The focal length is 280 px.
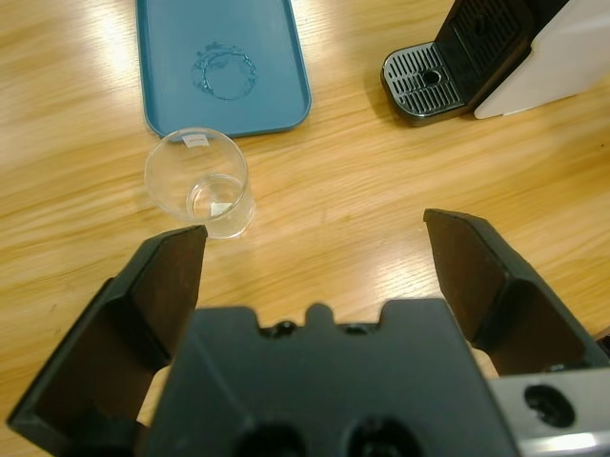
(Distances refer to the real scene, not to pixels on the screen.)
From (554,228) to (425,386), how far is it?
14.91 inches

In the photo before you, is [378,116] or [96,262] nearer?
[96,262]

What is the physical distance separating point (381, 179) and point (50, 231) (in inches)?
13.04

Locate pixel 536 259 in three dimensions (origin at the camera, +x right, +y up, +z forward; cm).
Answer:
(24.7, -1.4, 30.9)

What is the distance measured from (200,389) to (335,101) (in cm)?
33.3

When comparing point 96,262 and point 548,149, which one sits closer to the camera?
point 96,262

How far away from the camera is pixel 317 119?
12.26 inches

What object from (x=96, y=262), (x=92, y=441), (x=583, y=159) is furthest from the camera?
(x=583, y=159)

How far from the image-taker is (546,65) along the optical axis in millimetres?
249

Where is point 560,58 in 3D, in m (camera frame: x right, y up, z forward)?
(0.224, 0.169, 0.245)

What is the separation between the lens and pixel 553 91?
316 millimetres

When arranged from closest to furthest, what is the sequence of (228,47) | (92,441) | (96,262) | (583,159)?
(92,441) → (96,262) → (228,47) → (583,159)

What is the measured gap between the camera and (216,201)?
284mm

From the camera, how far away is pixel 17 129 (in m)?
0.277

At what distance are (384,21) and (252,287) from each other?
1.159 feet

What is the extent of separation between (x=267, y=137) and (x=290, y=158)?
3.4 cm

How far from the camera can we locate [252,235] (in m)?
0.283

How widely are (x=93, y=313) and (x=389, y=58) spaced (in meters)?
0.349

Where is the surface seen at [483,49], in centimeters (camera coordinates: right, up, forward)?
(15.9, 18.3, 25.8)

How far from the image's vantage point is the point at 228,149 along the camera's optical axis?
9.12 inches

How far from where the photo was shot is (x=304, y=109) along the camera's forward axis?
12.10 inches

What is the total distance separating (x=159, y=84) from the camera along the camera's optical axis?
0.978ft
